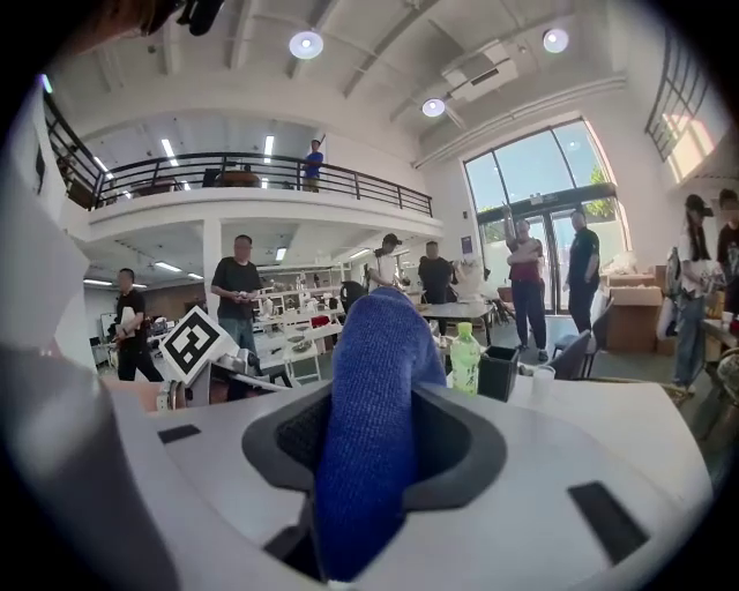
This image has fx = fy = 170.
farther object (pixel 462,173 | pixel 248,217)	pixel 462,173
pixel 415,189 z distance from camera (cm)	466
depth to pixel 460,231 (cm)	430
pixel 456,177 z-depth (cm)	409
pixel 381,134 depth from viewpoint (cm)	383
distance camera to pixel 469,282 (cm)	411
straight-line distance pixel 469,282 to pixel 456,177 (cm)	301
